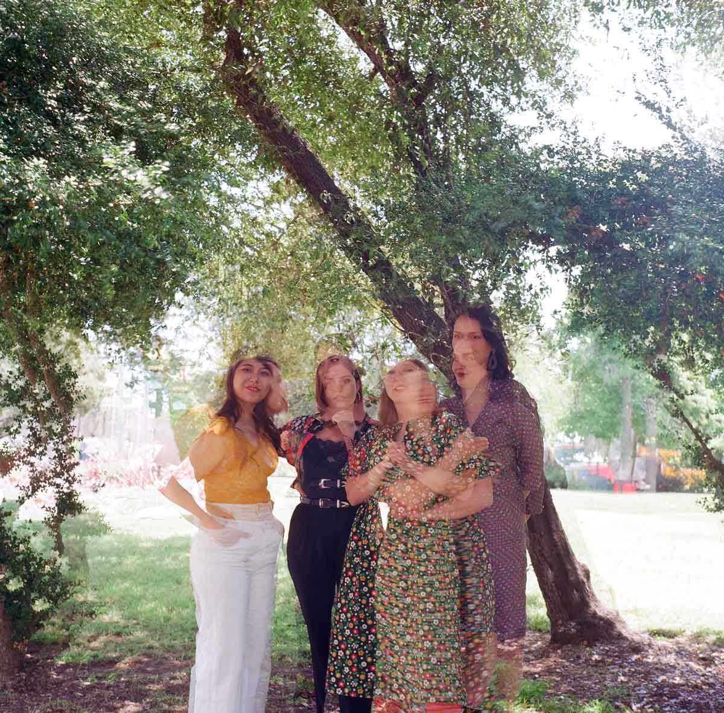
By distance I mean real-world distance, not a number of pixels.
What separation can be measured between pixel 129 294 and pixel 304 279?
1621 mm

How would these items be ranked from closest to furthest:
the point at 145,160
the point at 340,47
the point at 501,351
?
the point at 501,351 < the point at 145,160 < the point at 340,47

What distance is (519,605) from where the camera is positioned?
3002mm

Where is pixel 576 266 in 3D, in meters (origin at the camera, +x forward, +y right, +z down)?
(4.07, 1.15, -0.48)

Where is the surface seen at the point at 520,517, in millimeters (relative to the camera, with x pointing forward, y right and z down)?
(3121, 651, 664)

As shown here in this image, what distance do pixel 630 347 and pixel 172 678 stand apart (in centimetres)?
373

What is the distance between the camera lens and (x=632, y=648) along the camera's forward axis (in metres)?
5.54

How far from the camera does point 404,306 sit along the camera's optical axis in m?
4.92

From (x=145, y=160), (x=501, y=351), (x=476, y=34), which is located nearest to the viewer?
(x=501, y=351)

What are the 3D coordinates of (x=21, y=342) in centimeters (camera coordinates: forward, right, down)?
(509, -228, -10)

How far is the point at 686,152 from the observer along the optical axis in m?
4.14

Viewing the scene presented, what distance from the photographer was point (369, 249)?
4660mm

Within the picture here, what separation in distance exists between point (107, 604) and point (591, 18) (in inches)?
260

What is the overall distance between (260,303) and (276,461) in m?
2.86

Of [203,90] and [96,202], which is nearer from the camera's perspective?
[96,202]

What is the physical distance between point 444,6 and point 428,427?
3225 mm

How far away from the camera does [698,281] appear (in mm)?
3686

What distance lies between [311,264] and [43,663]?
3.37 meters

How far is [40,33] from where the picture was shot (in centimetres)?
389

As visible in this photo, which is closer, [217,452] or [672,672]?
[217,452]

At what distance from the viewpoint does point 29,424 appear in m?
5.25

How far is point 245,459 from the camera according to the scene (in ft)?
11.0

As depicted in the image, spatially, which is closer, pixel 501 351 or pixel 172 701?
pixel 501 351
